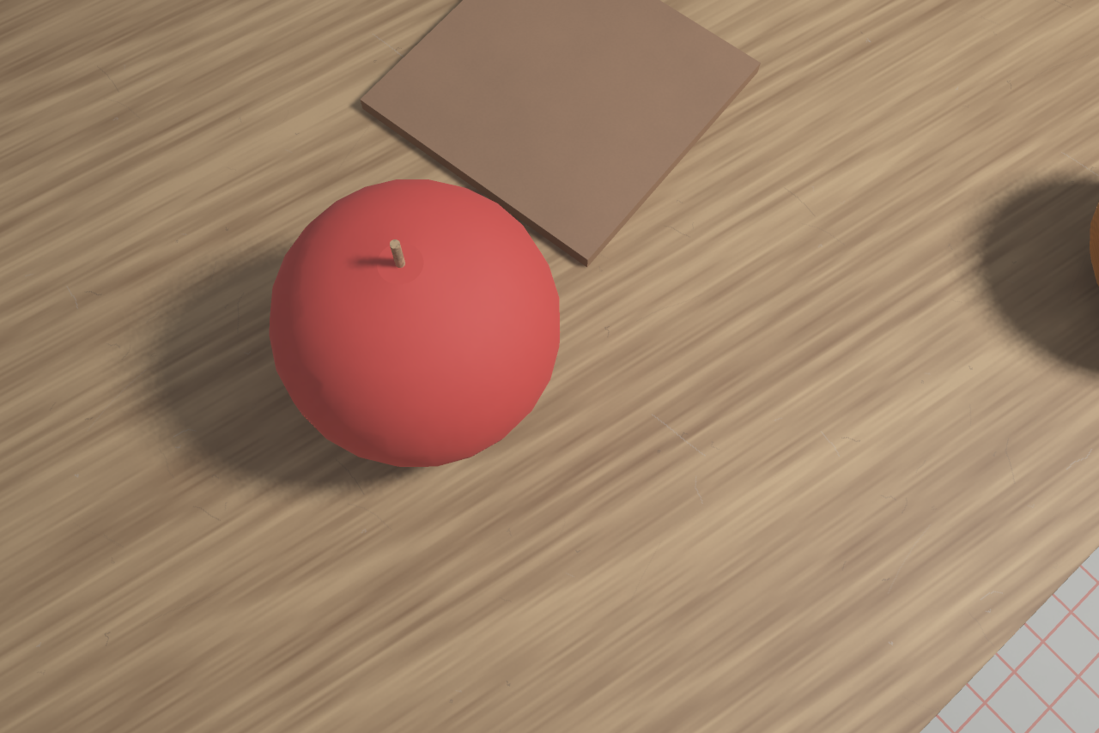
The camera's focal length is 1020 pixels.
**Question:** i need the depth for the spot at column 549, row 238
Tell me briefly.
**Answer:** 341mm, roughly.

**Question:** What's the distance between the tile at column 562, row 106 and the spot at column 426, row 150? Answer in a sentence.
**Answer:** I get 50mm.

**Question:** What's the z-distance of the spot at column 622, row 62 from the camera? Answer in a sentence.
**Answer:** The camera is 363mm from the spot at column 622, row 62.

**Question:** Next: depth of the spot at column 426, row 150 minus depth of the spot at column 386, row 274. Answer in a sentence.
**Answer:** The spot at column 426, row 150 is farther by 98mm.

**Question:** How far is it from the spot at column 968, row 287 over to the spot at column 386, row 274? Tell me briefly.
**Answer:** Looks like 197mm.

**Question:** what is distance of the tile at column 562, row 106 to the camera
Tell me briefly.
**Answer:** 356mm, roughly.

